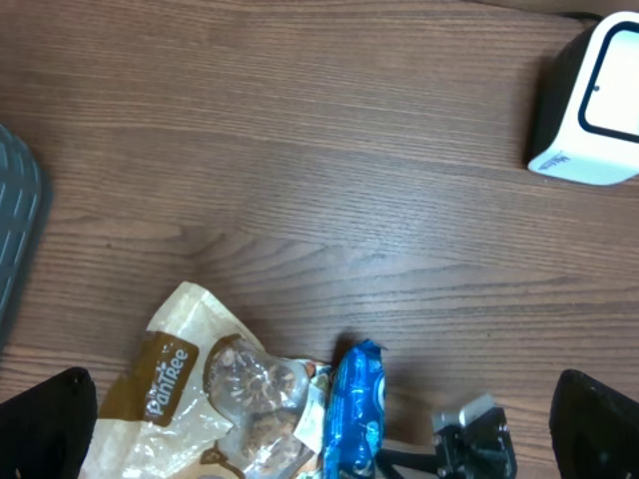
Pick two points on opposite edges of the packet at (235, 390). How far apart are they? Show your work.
True size ~ 16.8 cm
Opposite edges: (118, 378), (323, 400)
Size in pixels = sqrt((323 - 118)**2 + (400 - 378)**2) = 206 px
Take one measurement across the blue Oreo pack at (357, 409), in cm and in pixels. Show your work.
True size ~ 4.6 cm
Opposite edges: (328, 408), (383, 411)
Size in pixels = sqrt((383 - 328)**2 + (411 - 408)**2) = 55 px
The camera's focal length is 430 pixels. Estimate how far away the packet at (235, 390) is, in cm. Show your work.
Distance = focal length * true size / size in pixels = 430 * 16.8 / 206 = 35.1 cm
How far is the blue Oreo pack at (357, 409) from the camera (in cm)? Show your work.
Distance = focal length * true size / size in pixels = 430 * 4.6 / 55 = 36.0 cm
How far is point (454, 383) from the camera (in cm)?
39.8
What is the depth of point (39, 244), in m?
0.387
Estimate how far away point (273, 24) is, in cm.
40.8
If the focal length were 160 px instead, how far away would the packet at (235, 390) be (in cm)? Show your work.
Distance = focal length * true size / size in pixels = 160 * 16.8 / 206 = 13.0 cm
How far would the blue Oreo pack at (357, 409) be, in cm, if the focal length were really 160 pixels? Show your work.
Distance = focal length * true size / size in pixels = 160 * 4.6 / 55 = 13.4 cm
